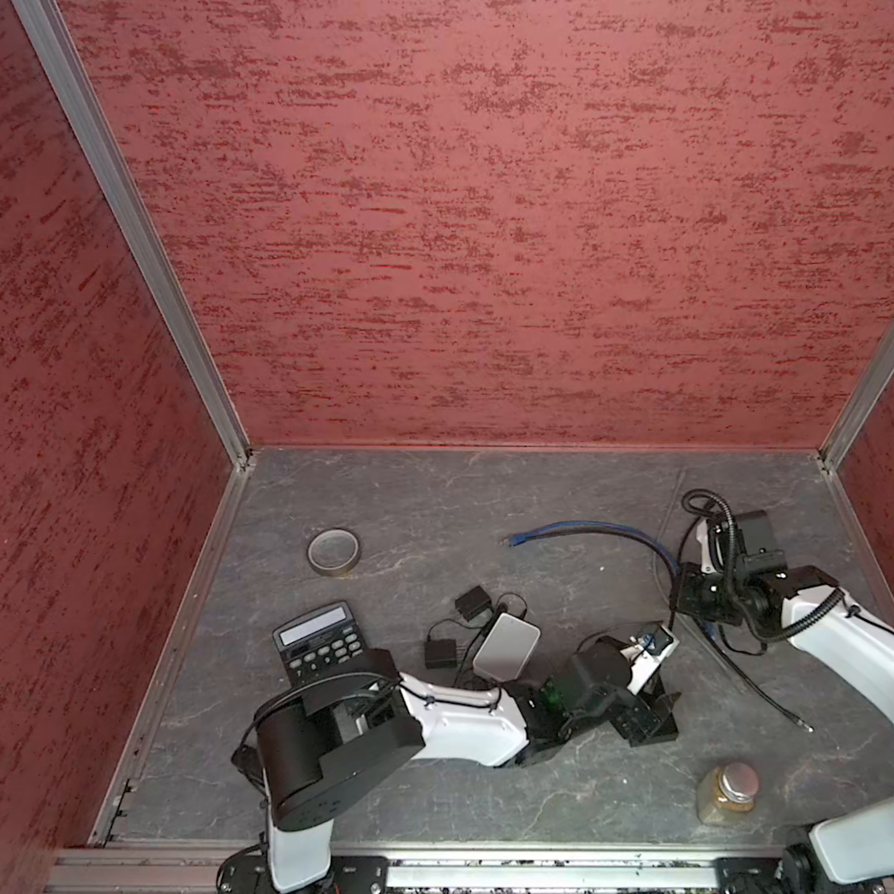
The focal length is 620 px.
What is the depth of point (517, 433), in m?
1.253
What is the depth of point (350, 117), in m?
0.807
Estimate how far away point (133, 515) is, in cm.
92.0
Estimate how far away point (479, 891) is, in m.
0.765
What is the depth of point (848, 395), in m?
1.182
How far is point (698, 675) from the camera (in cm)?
94.0
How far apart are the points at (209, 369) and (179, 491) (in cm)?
22.6
